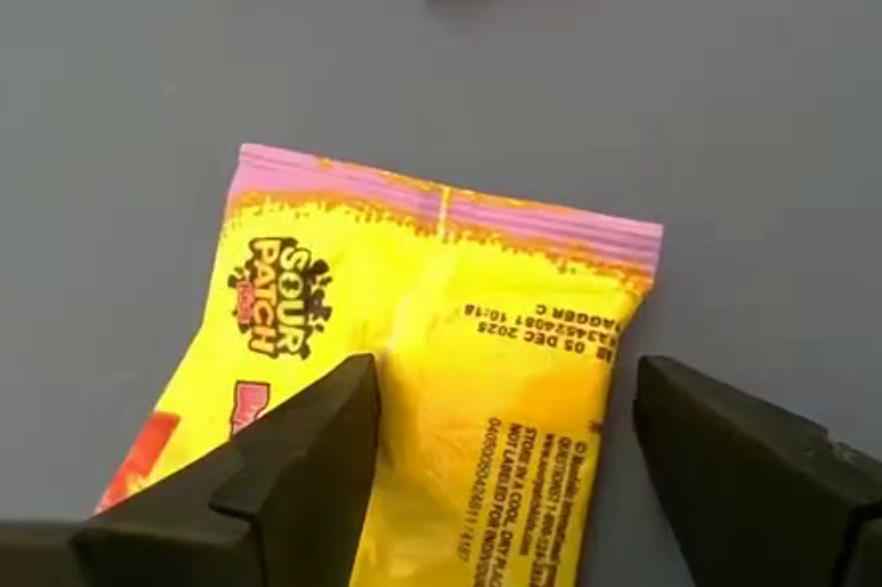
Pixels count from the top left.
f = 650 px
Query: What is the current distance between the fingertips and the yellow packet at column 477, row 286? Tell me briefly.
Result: The yellow packet at column 477, row 286 is located 2.0cm from the end effector's fingertips.
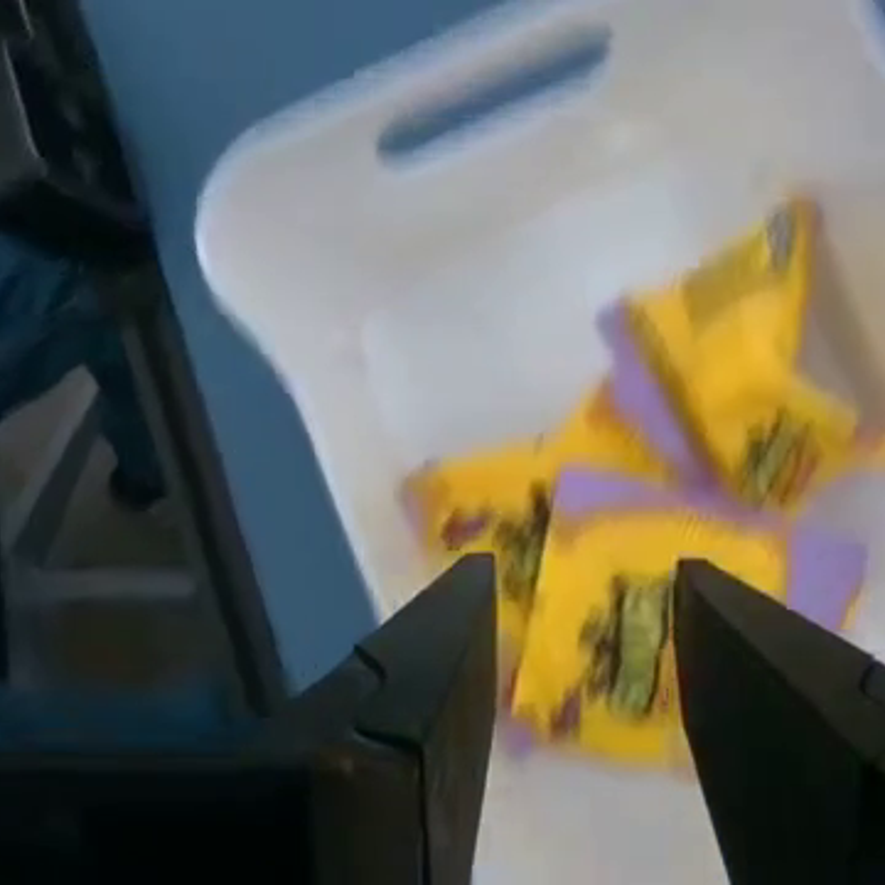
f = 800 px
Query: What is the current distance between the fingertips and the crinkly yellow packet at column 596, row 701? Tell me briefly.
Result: The crinkly yellow packet at column 596, row 701 is located 10.4cm from the end effector's fingertips.
